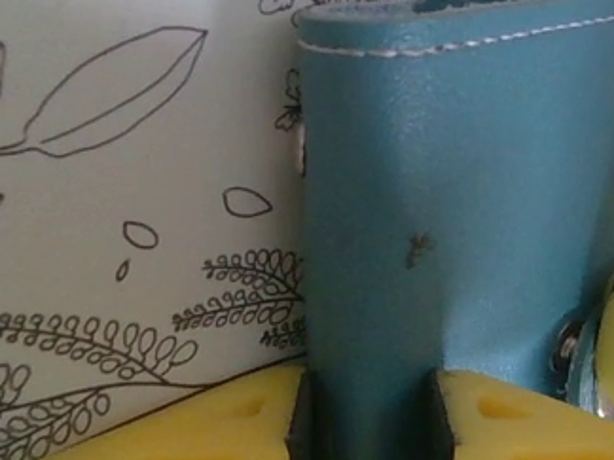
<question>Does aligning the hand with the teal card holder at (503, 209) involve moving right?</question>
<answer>Yes.</answer>
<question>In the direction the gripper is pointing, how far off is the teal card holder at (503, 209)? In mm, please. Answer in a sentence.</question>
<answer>The along-axis distance from the fingertips to the teal card holder at (503, 209) works out to 8 millimetres.</answer>
